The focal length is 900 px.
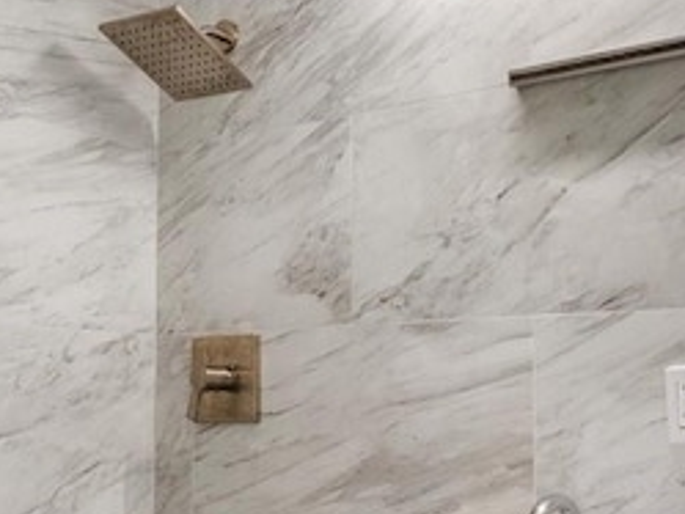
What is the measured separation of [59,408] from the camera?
160 centimetres

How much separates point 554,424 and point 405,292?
0.34 m

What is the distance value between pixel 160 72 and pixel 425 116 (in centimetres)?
51

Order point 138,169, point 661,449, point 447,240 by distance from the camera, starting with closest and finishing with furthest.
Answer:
point 661,449 < point 447,240 < point 138,169

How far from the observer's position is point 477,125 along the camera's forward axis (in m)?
1.48

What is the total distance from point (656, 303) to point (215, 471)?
0.86 m

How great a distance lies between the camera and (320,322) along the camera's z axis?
5.22 ft

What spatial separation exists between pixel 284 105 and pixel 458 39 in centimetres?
35

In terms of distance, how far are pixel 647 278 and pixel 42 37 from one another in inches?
43.8

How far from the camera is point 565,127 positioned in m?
1.40

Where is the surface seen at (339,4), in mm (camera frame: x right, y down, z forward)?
(-1, -439, 1663)

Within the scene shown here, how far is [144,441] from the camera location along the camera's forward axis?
1.75 m

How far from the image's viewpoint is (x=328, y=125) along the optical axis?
1.64 m

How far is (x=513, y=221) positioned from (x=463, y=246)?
0.09 m

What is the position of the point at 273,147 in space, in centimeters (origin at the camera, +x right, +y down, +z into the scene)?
(-12, -20, 170)

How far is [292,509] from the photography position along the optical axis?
1559 mm

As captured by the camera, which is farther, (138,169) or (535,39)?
(138,169)

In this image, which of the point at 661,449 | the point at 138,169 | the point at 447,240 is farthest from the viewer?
the point at 138,169

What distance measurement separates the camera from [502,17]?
1486mm

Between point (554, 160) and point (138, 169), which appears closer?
point (554, 160)

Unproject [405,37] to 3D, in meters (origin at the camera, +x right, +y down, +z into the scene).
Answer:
(0.11, -0.37, 1.58)

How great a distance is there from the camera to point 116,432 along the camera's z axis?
170 cm
